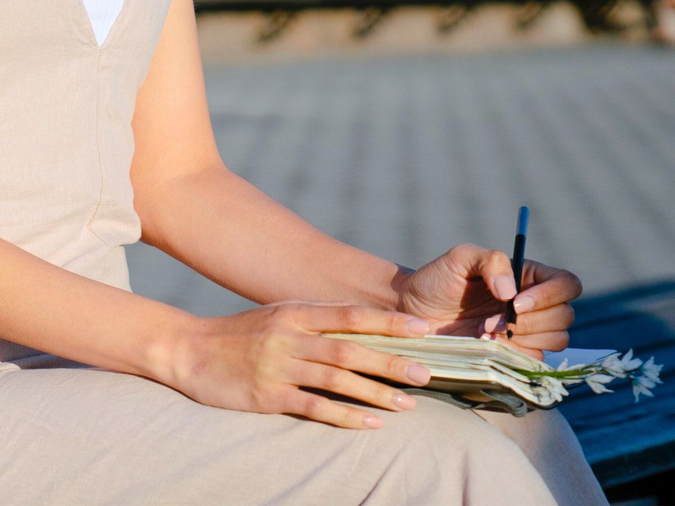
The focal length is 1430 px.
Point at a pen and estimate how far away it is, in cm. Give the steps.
Pixel: (517, 262)
Edge pixels: (509, 338), (523, 206)
Size in the image = sqrt((523 - 509)**2 + (338 - 206)**2) = 133 px
Physical size ~ 9.0 cm
Distance from the camera = focal length * physical size / size in the image = 1430 * 9.0 / 133 = 96.8 cm
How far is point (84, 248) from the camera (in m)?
0.971
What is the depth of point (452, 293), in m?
0.975
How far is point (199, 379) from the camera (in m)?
0.859
